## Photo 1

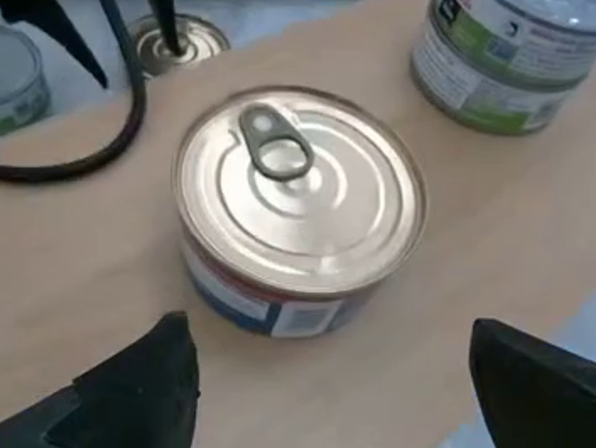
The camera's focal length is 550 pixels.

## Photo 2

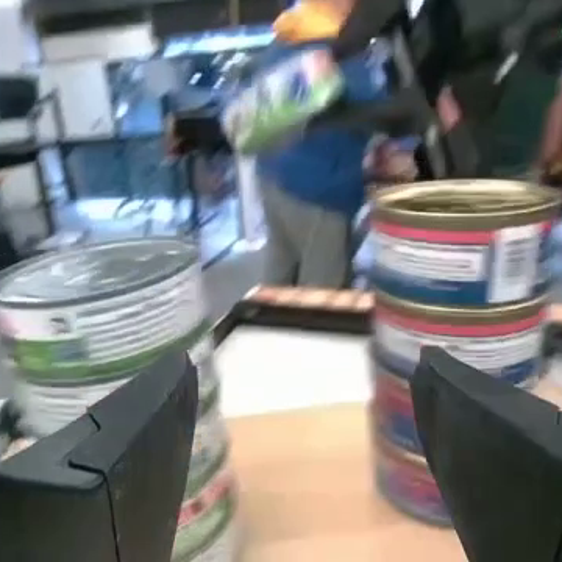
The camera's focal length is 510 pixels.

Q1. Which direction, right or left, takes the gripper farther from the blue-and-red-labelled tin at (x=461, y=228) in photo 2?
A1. left

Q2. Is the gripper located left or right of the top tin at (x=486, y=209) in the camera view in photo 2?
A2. left

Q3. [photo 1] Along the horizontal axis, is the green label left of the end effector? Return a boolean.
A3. false

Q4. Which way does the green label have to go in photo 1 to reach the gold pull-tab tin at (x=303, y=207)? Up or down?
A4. down

